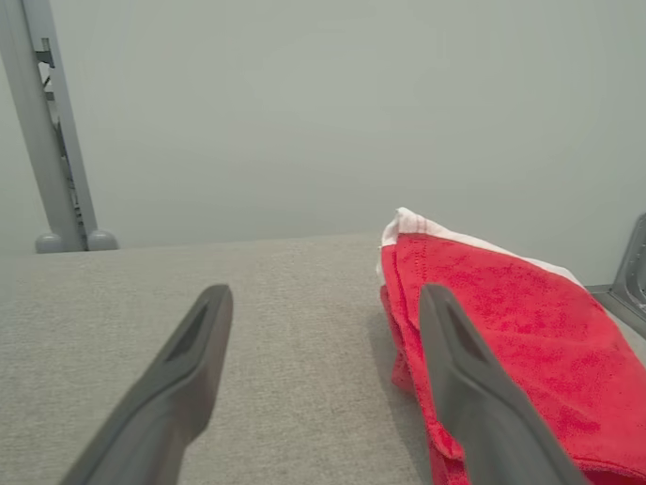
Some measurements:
the spot at (526, 209) depth estimate - 32.3 inches
the spot at (567, 102) depth estimate - 29.0 inches
the spot at (610, 24) depth estimate - 27.1 inches
the spot at (246, 183) depth estimate - 27.7 inches
the spot at (182, 230) depth estimate - 28.3 inches
